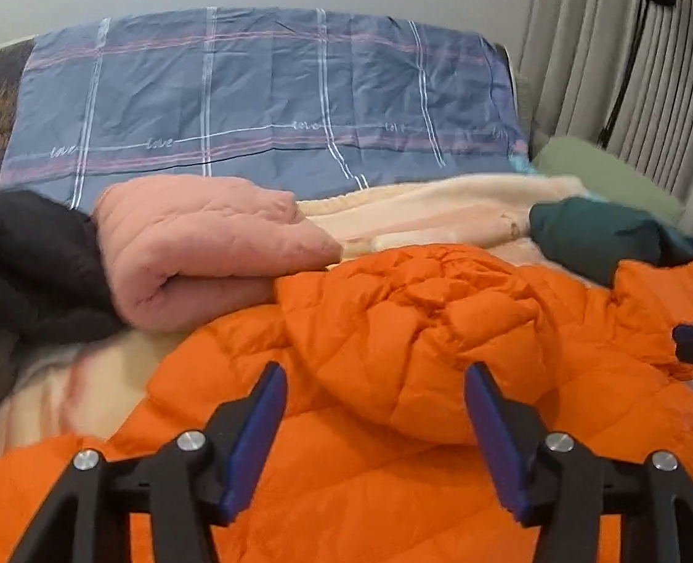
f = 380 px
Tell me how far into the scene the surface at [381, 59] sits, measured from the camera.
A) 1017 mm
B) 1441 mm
A

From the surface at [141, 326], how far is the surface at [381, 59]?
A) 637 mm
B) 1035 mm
B

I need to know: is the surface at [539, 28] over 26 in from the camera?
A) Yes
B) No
A

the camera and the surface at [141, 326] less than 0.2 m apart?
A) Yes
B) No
B

